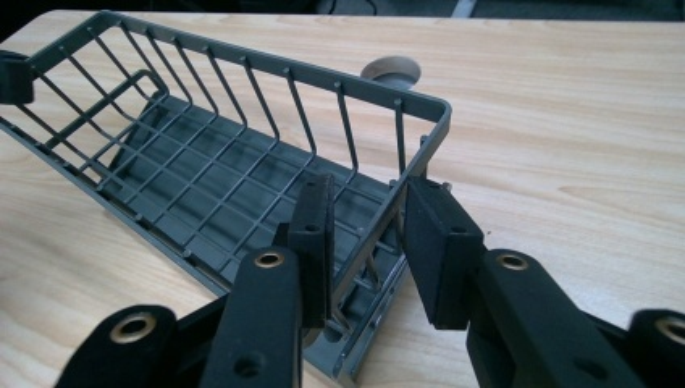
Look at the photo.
Of the point at (201, 139) and the point at (220, 220), the one farther from the camera is the point at (201, 139).
Of the point at (193, 134) and the point at (621, 248), the one farther from the camera is the point at (193, 134).
Of the point at (215, 86) and the point at (142, 16), the one farther from the camera is the point at (142, 16).
